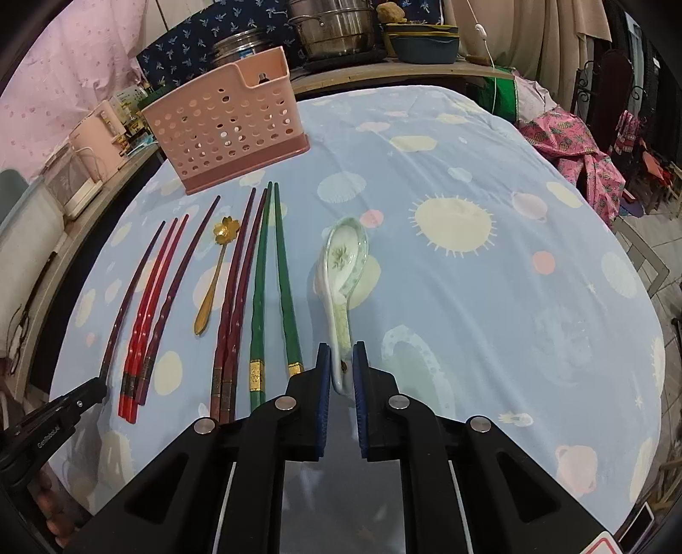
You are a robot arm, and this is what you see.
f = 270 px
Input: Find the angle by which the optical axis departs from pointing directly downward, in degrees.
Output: 38 deg
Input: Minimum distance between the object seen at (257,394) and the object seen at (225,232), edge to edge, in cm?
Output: 3.2 cm
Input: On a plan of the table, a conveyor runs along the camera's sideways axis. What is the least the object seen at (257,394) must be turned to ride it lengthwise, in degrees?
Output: 88 deg
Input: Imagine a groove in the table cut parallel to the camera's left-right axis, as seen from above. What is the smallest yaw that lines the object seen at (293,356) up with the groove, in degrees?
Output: 81 deg
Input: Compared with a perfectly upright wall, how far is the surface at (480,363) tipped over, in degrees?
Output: 90 deg
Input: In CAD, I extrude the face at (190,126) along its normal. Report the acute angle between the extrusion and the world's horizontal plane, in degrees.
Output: 1 deg
